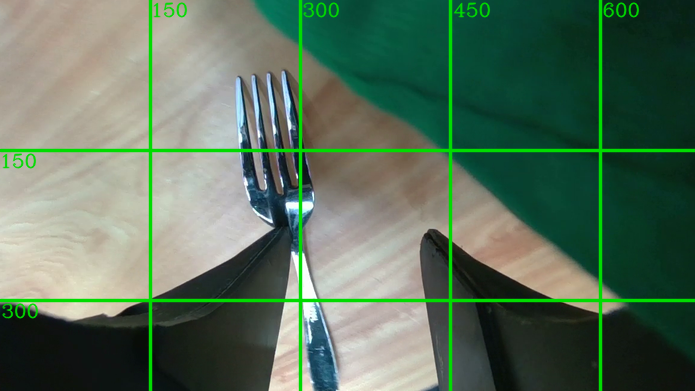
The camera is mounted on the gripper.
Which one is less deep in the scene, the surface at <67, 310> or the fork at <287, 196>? the fork at <287, 196>
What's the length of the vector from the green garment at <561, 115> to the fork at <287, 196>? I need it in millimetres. 103 millimetres
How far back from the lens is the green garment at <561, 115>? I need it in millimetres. 134 millimetres
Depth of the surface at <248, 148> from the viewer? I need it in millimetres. 139 millimetres
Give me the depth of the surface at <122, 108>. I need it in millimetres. 134 millimetres
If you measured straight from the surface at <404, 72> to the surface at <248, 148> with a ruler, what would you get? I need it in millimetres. 61 millimetres
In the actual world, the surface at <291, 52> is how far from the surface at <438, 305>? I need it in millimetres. 92 millimetres
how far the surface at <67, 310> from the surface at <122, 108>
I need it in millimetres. 110 millimetres
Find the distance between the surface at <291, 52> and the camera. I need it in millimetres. 125 millimetres
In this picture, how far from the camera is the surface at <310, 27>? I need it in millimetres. 121 millimetres
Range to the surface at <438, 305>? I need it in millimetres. 117 millimetres
